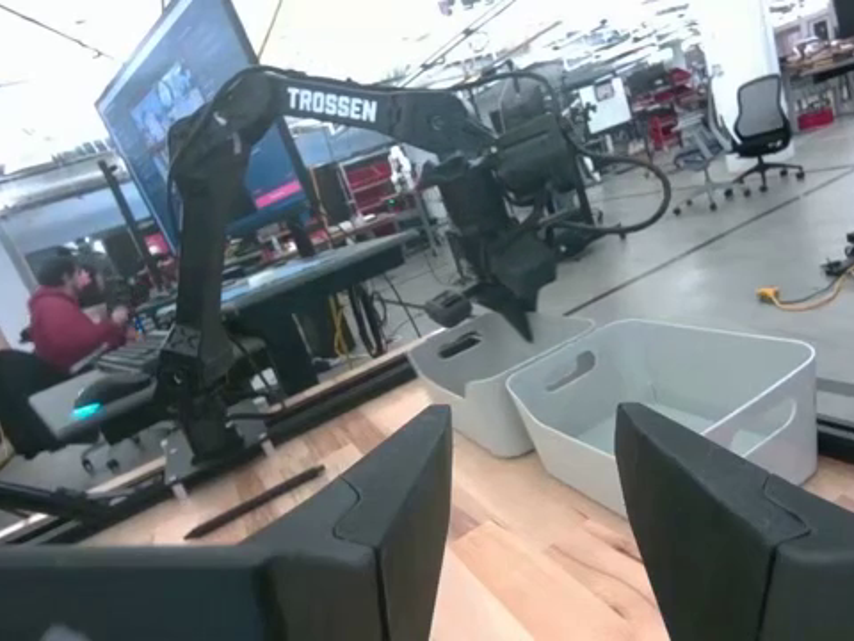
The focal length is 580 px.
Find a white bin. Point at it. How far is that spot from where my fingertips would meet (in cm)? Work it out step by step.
Where the fingertips would meet: pixel (535, 422), depth ≈ 10.9 cm
White bin: pixel (728, 381), depth ≈ 42.9 cm
Forward = object depth - fingertip depth = 42.9 - 10.9 = 32.0 cm
Right of the fingertips ≈ 17.5 cm
Down from the fingertips ≈ 2.5 cm
Distance = √(forward² + right² + down²) = √(32.0² + 17.5² + 2.5²) = 36.6 cm
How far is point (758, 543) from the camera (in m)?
0.063
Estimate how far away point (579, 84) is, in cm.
490.6
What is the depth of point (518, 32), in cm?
506.4
